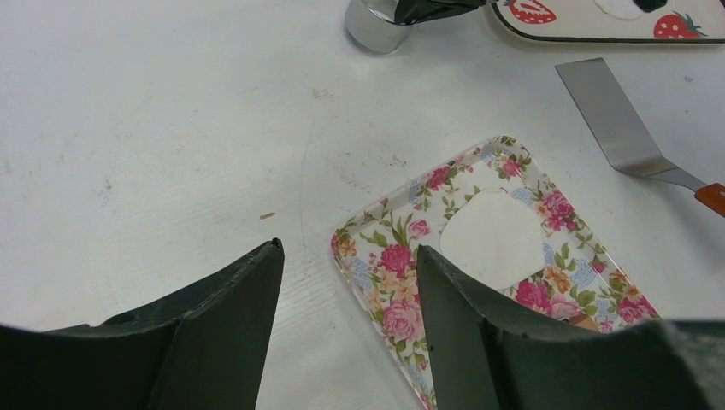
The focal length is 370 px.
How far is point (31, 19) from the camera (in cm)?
32.8
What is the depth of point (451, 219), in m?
0.33
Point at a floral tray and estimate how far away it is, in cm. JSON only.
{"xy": [582, 288], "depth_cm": 32.6}
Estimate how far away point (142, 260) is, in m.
0.28
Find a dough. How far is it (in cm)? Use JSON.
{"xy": [492, 243], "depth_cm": 32.3}
